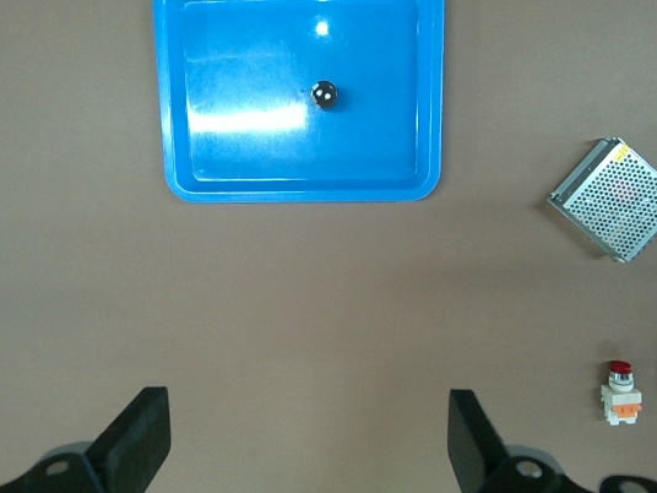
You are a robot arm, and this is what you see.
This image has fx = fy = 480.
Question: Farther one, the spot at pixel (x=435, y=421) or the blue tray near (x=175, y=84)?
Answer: The spot at pixel (x=435, y=421) is more distant.

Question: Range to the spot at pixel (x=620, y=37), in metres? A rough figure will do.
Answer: I'd say 0.55 metres.

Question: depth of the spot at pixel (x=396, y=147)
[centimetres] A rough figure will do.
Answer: That's 59 centimetres.

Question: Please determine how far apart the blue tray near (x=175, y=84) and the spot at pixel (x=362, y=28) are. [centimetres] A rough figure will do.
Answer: 23 centimetres or so.

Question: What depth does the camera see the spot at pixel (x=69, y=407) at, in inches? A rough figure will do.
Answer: The depth is 27 inches.

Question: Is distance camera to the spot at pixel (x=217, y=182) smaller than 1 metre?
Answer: yes

